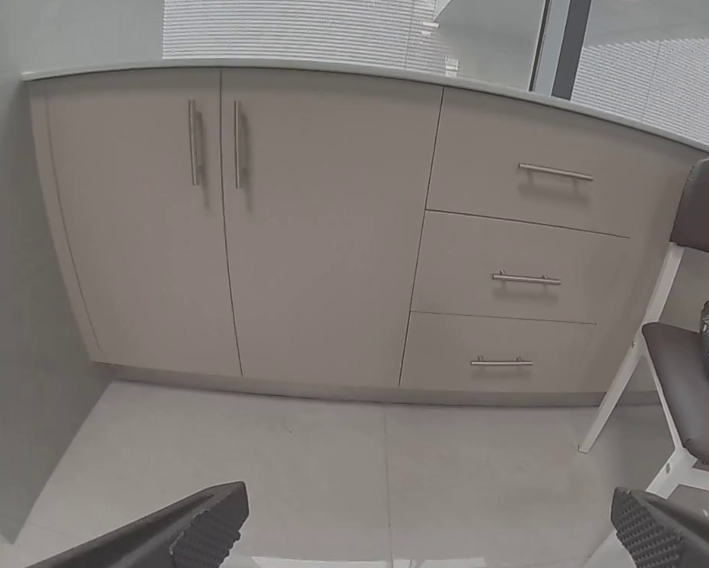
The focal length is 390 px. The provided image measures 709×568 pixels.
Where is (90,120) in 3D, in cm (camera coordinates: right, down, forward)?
(-49.9, -30.2, 65.0)

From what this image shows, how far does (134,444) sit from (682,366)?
115.4 centimetres

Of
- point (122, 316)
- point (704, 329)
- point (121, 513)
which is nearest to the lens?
point (704, 329)

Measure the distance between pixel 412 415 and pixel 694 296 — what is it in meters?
0.802

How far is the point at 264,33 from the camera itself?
1.033 m

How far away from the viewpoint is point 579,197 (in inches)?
26.54

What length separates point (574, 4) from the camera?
2.725 ft

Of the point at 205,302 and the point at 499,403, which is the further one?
the point at 499,403

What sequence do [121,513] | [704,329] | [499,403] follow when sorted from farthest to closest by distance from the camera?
[499,403], [121,513], [704,329]

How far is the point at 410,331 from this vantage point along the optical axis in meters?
0.843

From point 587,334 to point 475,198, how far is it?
45.4 centimetres

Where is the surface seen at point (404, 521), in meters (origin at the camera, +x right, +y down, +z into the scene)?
(0.089, 0.488, 0.723)

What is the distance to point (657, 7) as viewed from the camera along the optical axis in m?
0.836

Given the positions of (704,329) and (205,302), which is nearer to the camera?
(704,329)

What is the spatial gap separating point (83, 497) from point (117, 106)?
78.4 centimetres

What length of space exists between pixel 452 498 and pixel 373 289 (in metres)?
0.489

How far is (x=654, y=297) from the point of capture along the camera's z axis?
0.648m

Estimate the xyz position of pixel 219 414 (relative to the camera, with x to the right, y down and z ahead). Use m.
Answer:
(-0.350, 0.325, 0.961)

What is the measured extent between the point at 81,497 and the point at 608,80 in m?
1.768

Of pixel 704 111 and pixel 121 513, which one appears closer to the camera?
pixel 121 513

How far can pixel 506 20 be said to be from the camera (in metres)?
0.966

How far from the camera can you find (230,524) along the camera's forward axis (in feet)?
0.281

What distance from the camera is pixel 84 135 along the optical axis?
26.17 inches
